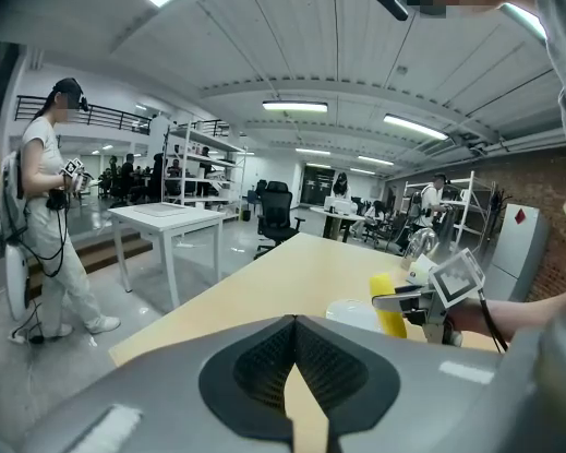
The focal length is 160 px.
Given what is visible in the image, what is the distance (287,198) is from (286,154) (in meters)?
3.298

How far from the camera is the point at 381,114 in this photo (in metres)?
2.637

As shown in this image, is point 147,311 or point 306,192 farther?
point 306,192

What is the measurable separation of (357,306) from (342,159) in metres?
5.476

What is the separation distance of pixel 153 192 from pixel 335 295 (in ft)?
13.143

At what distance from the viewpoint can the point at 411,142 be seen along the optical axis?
3318 millimetres

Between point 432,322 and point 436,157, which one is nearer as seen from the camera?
point 432,322

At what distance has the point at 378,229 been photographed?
3914mm

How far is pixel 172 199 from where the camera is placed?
9.035 ft

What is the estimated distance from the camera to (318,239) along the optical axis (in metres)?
0.942

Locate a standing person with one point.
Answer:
(49,213)

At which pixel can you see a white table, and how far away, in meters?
(169, 215), 0.991 meters

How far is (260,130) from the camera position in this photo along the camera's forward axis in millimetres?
4851

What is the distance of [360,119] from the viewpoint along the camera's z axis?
3.126 meters

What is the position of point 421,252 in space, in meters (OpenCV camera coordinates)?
(0.618, 0.110, 0.592)

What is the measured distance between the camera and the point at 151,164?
6320 mm

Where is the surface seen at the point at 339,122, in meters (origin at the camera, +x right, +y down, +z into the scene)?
(1.351, -2.555, 3.552)

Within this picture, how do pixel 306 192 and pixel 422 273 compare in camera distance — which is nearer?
pixel 422 273

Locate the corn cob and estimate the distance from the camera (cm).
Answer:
(393, 323), 25.2 cm

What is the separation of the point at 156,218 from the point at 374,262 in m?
1.255
